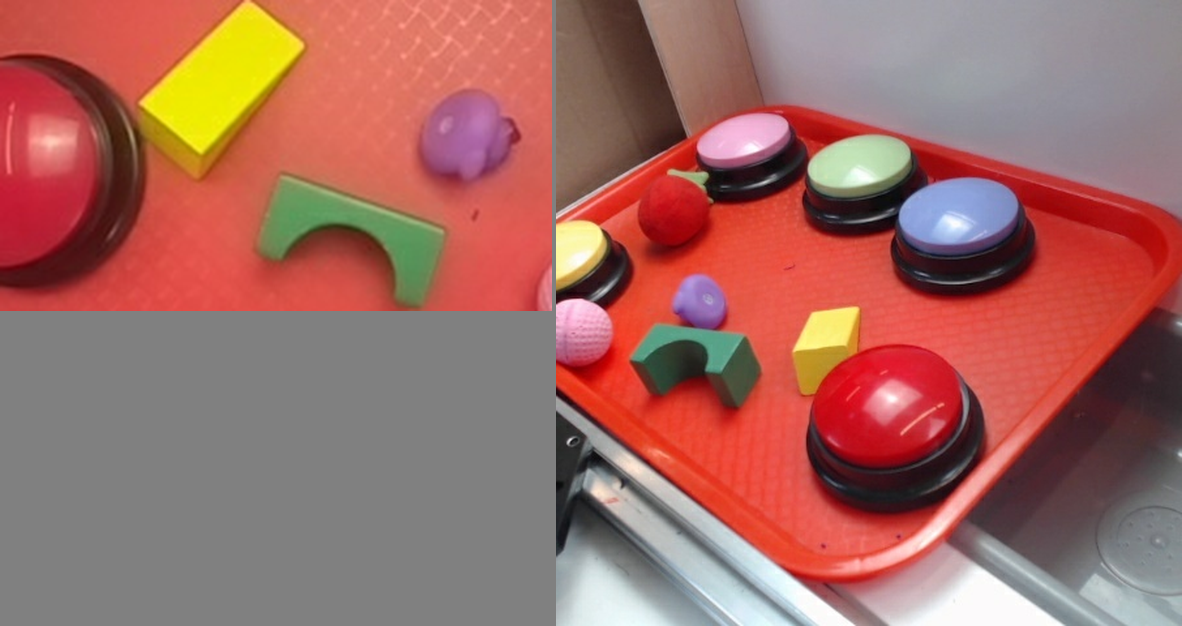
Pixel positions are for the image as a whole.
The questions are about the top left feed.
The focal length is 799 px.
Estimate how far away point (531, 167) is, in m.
0.30
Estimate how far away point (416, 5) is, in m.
0.30
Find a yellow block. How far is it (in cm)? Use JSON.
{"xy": [220, 80], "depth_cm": 28.7}
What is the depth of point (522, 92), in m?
0.30
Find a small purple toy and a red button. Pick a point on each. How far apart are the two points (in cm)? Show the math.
Small purple toy: pixel (469, 133), depth ~ 27.6 cm
Red button: pixel (5, 165), depth ~ 26.7 cm
Gap across the image ~ 15.8 cm
Depth gap = 27.6 - 26.7 = 0.9 cm
Distance = sqrt(gap across the image**2 + depth gap**2) = sqrt(15.8**2 + 0.9**2) = 15.8 cm
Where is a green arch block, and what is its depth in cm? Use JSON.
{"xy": [355, 213], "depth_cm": 27.1}
